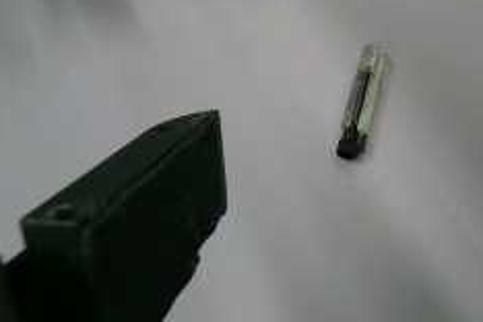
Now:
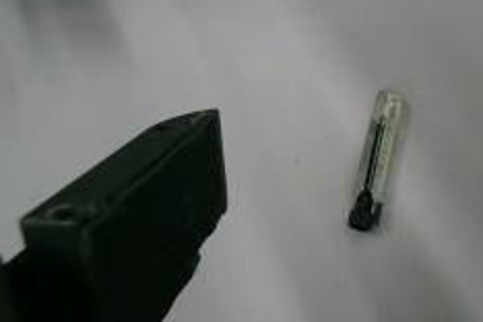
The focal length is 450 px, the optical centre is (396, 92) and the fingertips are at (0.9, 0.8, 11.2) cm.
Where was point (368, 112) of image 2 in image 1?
[355, 64]
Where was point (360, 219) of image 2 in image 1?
[347, 147]
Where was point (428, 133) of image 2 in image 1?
[409, 85]
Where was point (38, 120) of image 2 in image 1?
[56, 81]
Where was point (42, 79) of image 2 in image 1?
[60, 46]
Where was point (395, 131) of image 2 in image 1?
[379, 77]
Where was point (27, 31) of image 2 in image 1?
[46, 6]
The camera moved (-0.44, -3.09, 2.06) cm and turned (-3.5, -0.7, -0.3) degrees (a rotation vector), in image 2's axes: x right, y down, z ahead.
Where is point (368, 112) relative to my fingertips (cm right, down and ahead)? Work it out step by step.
Same point in image 1: (355, 64)
Lens distortion: small
Without the rotation = (355, 64) rotated by (3.5, 0.7, 0.3) degrees = (361, 36)
Parallax in y = 36 - 112 = -76 px
Pixels from centre = 36 - 92 = -56 px
Depth = (focal length · move down - pixels from centre · move ahead) / parallax = (450 · (-3.09) - (-56) · 2.06) / (-76) = (-1390.5 - (-115.36)) / (-76) = -1275.14 / (-76) = 16.8 cm
Right of the camera = (x - centre x) · depth / focal length = (368 - 396) · 16.8 / 450 = -1.0 cm
Down from the camera = (y - centre y) · depth / focal length = (112 - 92) · 16.8 / 450 = 0.7 cm
Offset = (right, down, depth) - fingertips = (-1.0, 0.7, 16.8) - (0.9, 0.8, 11.2) = (-1.9, -0.1, 5.6) cm
Between the fingers? no
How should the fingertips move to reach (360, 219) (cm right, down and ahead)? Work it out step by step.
Same point in image 1: (347, 147)
Lens distortion: small
Without the rotation = (347, 147) rotated by (3.5, 0.7, 0.3) degrees = (353, 119)
Parallax in y = 119 - 219 = -100 px
Pixels from centre = 119 - 92 = 27 px
Depth = (focal length · move down - pixels from centre · move ahead) / parallax = (450 · (-3.09) - 27 · 2.06) / (-100) = (-1390.5 - 55.62) / (-100) = -1446.12 / (-100) = 14.5 cm
Right of the camera = (x - centre x) · depth / focal length = (360 - 396) · 14.5 / 450 = -1.2 cm
Down from the camera = (y - centre y) · depth / focal length = (219 - 92) · 14.5 / 450 = 4.1 cm
Offset = (right, down, depth) - fingertips = (-1.2, 4.1, 14.5) - (0.9, 0.8, 11.2) = (-2.1, 3.3, 3.3) cm
Between the fingers? no
